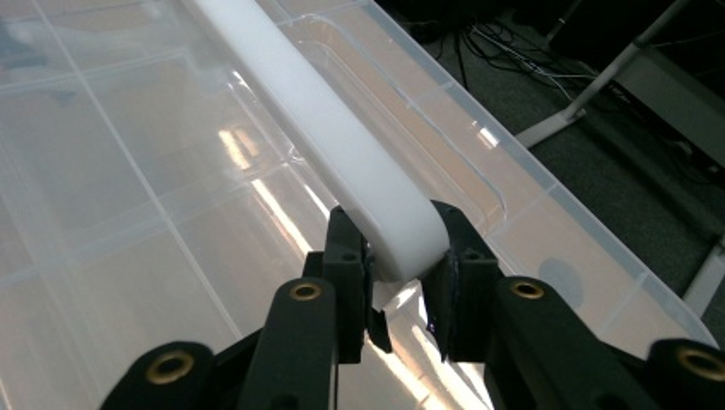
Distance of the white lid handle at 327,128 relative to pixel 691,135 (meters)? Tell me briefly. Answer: Best guess: 1.676 metres.
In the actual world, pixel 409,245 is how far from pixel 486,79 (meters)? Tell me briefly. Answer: ~1.698 metres
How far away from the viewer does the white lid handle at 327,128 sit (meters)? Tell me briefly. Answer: The white lid handle at 327,128 sits about 0.112 metres away.
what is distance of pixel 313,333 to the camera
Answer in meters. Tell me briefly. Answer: About 0.061 metres.
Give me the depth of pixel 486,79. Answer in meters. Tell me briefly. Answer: It's roughly 1.606 metres from the lens.
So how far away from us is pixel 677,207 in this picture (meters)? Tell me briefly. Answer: I'd say 1.480 metres.
